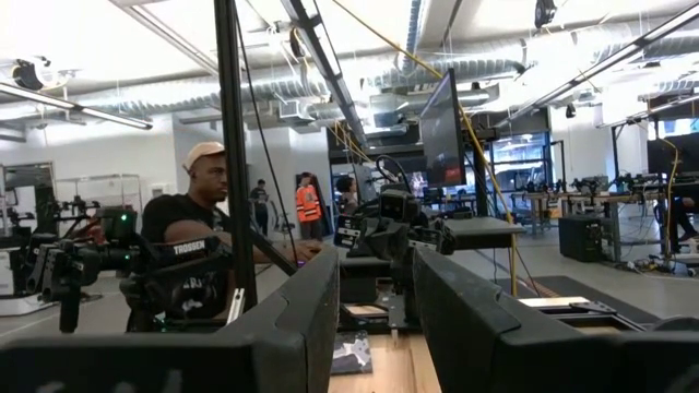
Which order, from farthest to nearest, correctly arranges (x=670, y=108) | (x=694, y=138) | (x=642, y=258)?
(x=670, y=108)
(x=642, y=258)
(x=694, y=138)

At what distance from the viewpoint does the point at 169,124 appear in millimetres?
5462

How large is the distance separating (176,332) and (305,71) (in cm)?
397.4

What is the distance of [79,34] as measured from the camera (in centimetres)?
357.9

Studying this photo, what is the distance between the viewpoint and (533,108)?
5367mm

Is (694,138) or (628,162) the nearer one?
(694,138)

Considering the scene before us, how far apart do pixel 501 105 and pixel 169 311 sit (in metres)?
5.573

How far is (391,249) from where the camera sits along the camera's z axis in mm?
548

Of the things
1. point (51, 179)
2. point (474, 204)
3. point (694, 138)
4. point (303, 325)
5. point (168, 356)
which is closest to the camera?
point (168, 356)

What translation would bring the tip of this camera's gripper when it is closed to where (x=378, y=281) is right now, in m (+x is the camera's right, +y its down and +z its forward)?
(0.093, 0.254, 1.072)

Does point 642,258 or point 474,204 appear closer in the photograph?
point 474,204

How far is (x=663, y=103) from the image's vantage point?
15.159ft

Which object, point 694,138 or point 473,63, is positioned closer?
point 694,138

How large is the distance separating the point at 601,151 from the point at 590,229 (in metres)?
1.613

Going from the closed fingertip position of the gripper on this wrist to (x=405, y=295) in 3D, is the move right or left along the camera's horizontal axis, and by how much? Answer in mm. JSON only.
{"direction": "right", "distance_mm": 113}

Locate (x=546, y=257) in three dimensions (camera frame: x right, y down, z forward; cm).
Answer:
(258.8, 75.1, 456.7)

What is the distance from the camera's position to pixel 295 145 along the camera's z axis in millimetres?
5554

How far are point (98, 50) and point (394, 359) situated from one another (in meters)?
4.729

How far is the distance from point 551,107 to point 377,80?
285.2 centimetres

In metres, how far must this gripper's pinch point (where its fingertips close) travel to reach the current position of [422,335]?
0.651

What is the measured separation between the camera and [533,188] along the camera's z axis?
5389 millimetres

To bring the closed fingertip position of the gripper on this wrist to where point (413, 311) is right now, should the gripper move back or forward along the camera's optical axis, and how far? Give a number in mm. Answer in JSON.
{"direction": "forward", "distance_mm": 620}

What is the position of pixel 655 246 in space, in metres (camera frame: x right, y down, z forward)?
(3.473, 0.528, 3.942)

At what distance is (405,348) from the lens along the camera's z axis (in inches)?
25.22

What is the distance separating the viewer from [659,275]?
3.467 m

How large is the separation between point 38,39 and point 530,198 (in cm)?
635.3

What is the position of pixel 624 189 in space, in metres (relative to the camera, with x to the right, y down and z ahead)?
(3.298, -0.118, 4.173)
